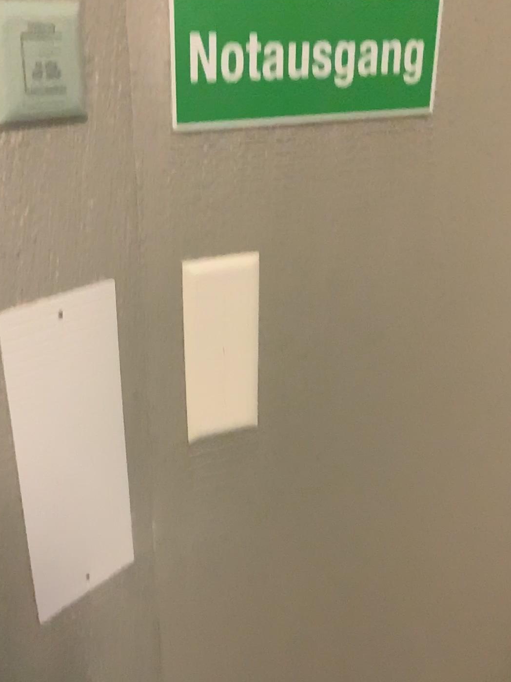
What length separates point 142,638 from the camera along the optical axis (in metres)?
0.94

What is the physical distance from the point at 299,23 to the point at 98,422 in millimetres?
429

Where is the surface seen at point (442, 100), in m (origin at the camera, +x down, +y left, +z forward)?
(-0.26, -0.20, 0.88)

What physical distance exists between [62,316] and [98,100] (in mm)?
190

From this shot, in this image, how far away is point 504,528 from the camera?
3.87ft

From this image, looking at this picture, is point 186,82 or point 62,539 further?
point 62,539

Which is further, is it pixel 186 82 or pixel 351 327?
pixel 351 327

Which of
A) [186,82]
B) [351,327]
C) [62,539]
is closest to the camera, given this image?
[186,82]

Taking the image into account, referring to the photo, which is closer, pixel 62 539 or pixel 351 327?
pixel 62 539

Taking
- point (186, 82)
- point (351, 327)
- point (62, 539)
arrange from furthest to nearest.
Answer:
point (351, 327), point (62, 539), point (186, 82)

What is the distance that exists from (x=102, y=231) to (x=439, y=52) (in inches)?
16.3

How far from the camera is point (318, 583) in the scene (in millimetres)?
1055

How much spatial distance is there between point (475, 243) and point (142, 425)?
459 millimetres

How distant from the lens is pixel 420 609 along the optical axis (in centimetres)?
118

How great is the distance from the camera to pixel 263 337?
868 millimetres

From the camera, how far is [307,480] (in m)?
0.97

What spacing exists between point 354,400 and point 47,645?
1.49ft

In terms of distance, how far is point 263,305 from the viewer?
86cm

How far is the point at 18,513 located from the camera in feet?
2.36

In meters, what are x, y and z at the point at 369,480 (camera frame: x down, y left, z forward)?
(0.19, -0.15, 1.03)

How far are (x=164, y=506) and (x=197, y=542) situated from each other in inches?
2.9

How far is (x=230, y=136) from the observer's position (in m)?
0.77

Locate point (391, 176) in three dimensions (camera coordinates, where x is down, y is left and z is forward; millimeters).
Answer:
(-182, -151, 882)
